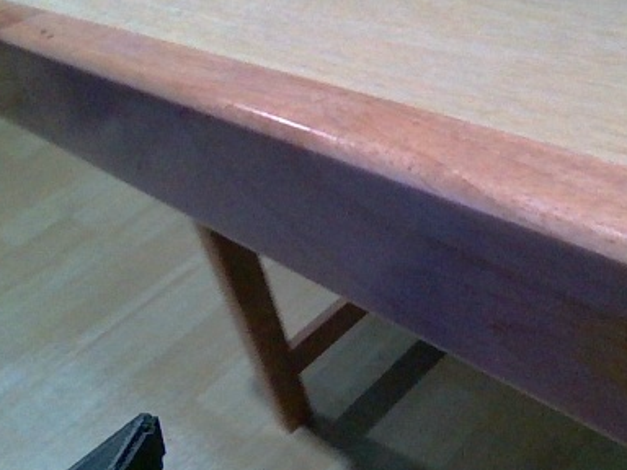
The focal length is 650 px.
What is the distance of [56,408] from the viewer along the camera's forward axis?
1.10 metres

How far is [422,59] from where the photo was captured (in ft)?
0.67

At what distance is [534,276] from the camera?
0.339ft

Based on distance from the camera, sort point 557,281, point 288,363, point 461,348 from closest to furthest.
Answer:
point 557,281, point 461,348, point 288,363

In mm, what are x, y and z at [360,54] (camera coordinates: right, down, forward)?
(16, -58, 216)

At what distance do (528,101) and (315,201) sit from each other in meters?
0.07

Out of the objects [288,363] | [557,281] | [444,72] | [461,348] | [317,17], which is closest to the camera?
[557,281]

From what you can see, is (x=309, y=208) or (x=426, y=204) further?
(x=309, y=208)

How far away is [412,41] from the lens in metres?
0.22

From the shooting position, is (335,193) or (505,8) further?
(505,8)

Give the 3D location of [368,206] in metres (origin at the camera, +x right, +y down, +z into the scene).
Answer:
(0.011, -0.005, 0.127)

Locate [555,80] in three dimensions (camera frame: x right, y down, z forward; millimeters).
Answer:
(67, -42, 177)

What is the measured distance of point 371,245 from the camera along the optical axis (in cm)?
13.3

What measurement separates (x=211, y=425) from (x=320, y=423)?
0.569 feet

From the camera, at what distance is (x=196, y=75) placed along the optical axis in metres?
0.16

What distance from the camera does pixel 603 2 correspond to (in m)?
0.21

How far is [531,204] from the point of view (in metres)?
0.10

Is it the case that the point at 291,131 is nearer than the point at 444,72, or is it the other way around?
the point at 291,131

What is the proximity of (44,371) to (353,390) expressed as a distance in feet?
1.86

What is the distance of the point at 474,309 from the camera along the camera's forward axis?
0.12 m

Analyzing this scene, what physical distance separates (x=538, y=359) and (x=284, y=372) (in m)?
0.80

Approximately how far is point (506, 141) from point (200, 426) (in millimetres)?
965
